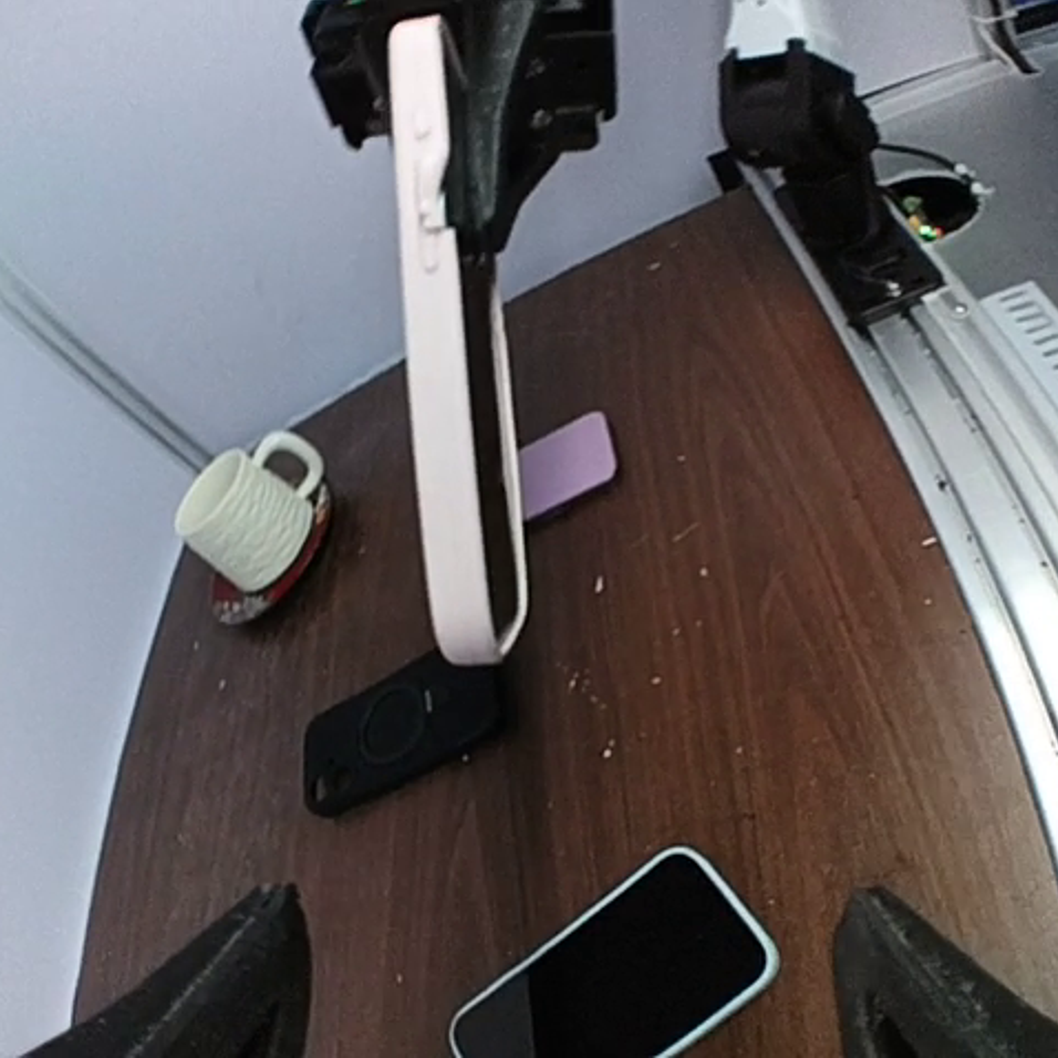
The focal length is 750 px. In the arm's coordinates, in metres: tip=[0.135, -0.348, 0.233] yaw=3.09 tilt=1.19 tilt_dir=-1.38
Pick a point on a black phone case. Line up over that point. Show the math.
Black phone case: pixel (410, 724)
Going straight down, the gripper lands at: (862, 1002)
Offset right in the image: about -0.229 m
Offset up in the image: about 0.175 m
Image right, in the arm's axes = (cos(yaw), sin(yaw)) = (cos(3.09), sin(3.09)) = (-0.999, 0.052)
Image up, in the arm's axes = (-sin(yaw), cos(yaw)) = (-0.052, -0.999)
Move = offset right * image right + offset up * image up = -0.229 * (-0.999, 0.052) + 0.175 * (-0.052, -0.999) = (0.220, -0.187) m
New position = tip + move = (0.135, -0.348) + (0.220, -0.187) = (0.355, -0.535) m
Length of the move = sqrt(0.220^2 + (-0.187)^2) = 0.289 m
Already lined up (within 0.02 m)? 0.289 >= 0.02, so no
